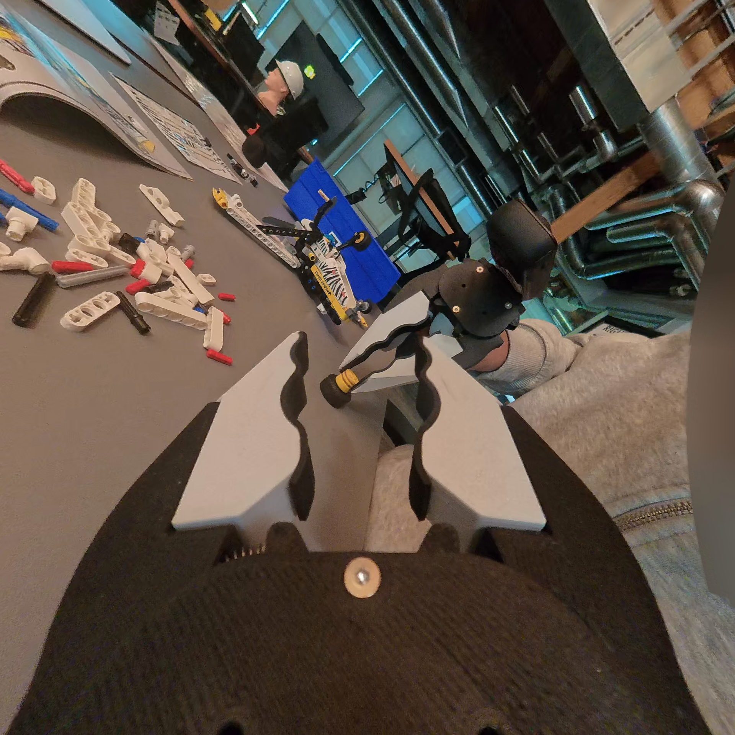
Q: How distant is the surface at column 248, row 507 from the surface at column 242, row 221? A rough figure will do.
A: 36 centimeters
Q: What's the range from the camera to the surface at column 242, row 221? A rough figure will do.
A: 34 centimeters
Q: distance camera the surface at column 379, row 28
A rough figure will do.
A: 493 centimeters
